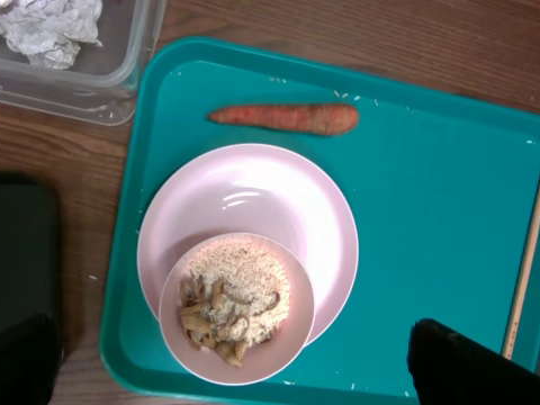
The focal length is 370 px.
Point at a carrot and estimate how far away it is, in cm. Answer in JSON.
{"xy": [329, 119], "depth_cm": 29.7}
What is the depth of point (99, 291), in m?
0.310
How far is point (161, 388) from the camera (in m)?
0.308
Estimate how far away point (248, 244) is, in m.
0.309
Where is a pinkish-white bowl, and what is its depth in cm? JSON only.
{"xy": [269, 358], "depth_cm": 30.2}
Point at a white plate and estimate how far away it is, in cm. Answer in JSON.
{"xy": [251, 189], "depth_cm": 31.5}
